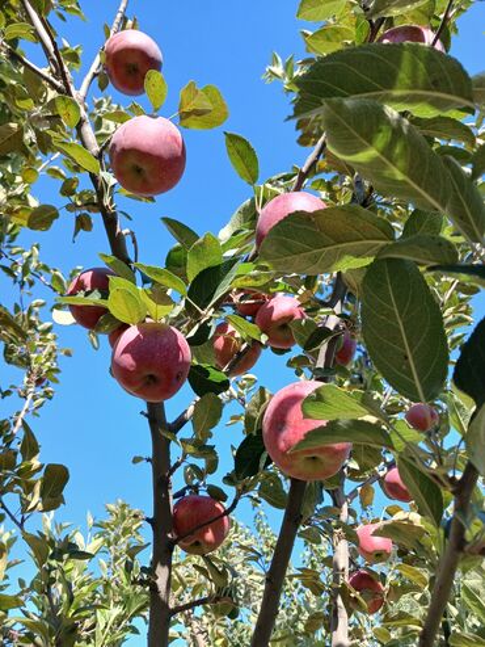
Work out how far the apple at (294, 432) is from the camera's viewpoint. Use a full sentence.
From the viewpoint of this photo, the apple at (294, 432) is 82.7 cm away.

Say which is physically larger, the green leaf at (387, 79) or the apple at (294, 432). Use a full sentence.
In actual size, the bigger of the green leaf at (387, 79) and the apple at (294, 432) is the green leaf.

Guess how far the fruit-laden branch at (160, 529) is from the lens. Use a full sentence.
The fruit-laden branch at (160, 529) is at a depth of 97.3 cm.

